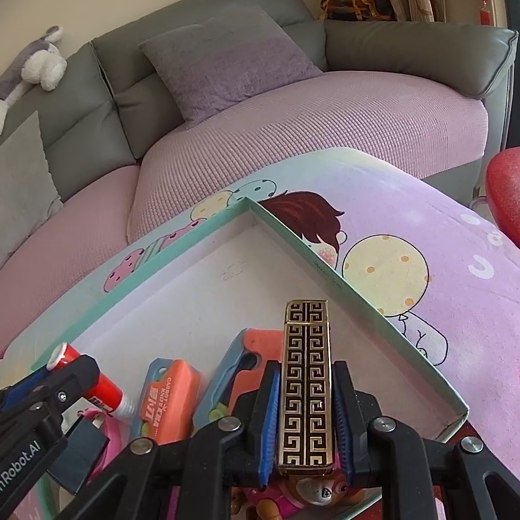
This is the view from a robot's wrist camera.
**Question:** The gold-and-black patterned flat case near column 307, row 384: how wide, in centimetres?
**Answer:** 1.7 cm

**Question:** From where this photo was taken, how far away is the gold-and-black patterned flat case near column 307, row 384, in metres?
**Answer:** 0.104 m

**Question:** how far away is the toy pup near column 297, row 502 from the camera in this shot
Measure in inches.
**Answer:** 4.2 in

